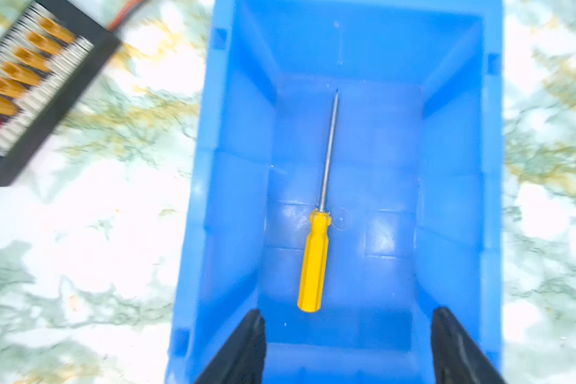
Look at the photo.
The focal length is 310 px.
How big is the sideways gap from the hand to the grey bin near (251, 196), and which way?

This photo doesn't show any grey bin.

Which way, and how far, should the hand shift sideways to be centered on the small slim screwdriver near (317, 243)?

0.009 m to the left

